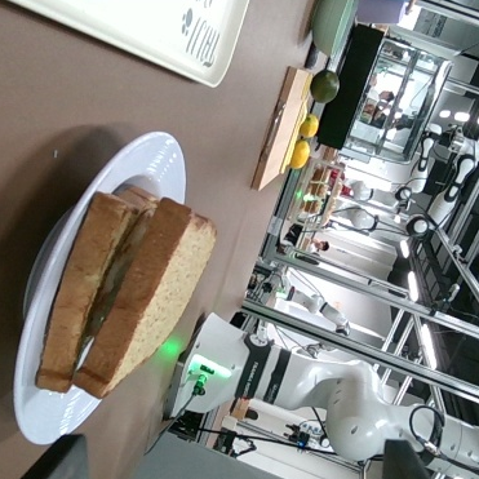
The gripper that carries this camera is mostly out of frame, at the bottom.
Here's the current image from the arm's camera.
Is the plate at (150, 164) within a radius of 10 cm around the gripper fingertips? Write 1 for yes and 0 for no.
0
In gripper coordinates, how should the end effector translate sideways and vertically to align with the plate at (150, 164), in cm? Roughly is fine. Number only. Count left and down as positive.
(+7, -12)
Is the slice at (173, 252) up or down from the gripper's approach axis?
up
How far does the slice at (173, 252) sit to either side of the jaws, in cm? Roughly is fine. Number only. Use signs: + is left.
+4
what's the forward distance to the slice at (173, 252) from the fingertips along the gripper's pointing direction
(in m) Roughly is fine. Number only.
0.11
